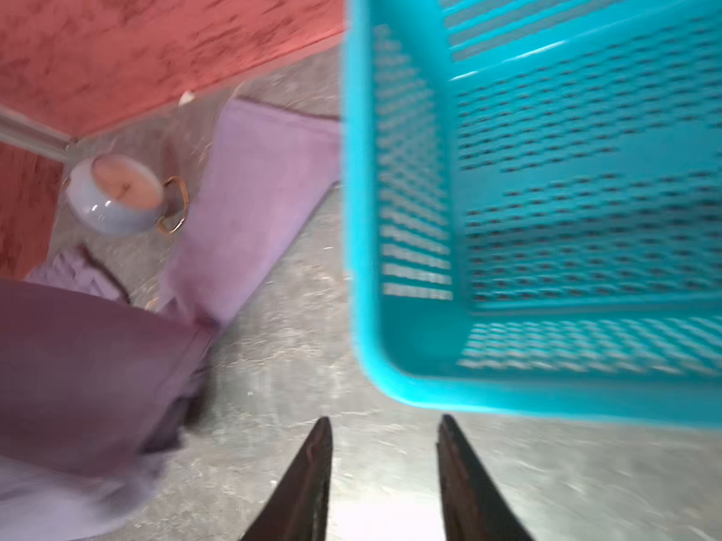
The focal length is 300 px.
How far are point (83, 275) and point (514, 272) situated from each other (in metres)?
0.616

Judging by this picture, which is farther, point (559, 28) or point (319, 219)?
point (319, 219)

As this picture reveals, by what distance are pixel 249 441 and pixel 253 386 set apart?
4.9 centimetres

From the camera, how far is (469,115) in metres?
0.249

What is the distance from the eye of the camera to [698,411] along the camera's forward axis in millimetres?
94

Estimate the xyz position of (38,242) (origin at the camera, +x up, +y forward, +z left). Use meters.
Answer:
(0.050, 0.608, 0.599)

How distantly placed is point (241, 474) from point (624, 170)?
40.5cm

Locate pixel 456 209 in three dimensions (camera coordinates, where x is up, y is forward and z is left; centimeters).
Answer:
(4.7, 24.3, -7.9)

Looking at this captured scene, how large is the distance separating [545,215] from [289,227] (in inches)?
9.32

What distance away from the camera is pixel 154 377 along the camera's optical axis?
275mm

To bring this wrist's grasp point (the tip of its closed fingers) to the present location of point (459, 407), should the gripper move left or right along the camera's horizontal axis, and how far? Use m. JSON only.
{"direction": "right", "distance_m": 0.037}

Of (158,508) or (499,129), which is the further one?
(158,508)

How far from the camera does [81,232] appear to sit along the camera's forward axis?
0.529 metres

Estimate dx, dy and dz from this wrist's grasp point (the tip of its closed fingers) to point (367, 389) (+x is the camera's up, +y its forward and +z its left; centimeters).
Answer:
(-4.6, 16.7, -0.2)

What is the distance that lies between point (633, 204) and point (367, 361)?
0.650 feet

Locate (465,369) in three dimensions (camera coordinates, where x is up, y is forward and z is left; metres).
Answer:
(-0.043, 0.140, -0.049)

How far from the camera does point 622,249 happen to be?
18.9cm

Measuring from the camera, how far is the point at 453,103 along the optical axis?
0.256 m

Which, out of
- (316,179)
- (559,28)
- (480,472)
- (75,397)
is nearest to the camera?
(480,472)

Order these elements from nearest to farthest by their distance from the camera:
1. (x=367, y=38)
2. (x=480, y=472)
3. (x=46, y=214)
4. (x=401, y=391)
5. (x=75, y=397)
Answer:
1. (x=480, y=472)
2. (x=401, y=391)
3. (x=367, y=38)
4. (x=75, y=397)
5. (x=46, y=214)

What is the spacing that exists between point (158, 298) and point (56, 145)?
0.453 m

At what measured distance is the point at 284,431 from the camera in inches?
11.65

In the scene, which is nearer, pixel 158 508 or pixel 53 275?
pixel 158 508

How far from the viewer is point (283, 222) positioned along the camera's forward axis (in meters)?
0.330

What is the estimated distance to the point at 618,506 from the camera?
17.8 cm

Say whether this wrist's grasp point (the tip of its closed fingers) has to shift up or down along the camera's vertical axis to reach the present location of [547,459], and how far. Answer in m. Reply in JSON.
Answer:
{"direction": "down", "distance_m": 0.070}

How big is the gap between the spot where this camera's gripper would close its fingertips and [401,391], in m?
0.048
